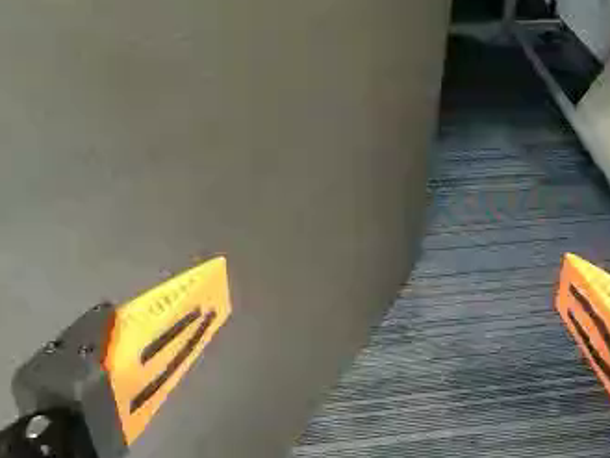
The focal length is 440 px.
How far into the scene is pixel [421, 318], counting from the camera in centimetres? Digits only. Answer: 111.0
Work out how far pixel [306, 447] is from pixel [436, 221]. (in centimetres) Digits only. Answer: 66.6
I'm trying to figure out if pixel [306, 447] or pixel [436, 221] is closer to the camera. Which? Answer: pixel [306, 447]
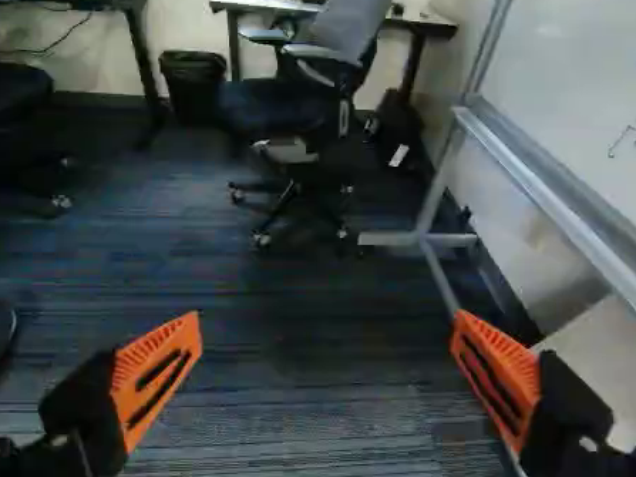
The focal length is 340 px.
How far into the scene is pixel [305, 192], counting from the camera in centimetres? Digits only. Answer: 171.2
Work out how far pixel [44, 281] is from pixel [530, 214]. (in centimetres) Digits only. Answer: 178.4
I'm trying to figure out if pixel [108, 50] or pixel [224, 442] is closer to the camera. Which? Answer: pixel [224, 442]
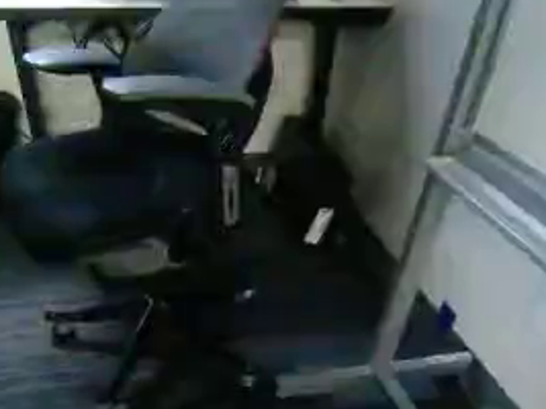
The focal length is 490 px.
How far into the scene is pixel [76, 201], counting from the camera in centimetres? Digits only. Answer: 98.8
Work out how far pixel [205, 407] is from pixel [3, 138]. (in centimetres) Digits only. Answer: 134.9
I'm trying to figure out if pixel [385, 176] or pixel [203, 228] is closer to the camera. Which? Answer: pixel [203, 228]
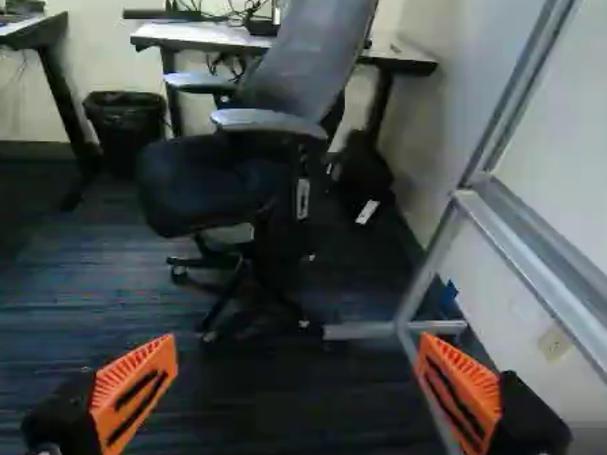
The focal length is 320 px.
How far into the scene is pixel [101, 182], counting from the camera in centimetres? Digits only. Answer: 180.9
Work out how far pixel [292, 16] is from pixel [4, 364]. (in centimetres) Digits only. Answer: 136.0
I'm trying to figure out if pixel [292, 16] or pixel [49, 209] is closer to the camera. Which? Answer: pixel [292, 16]
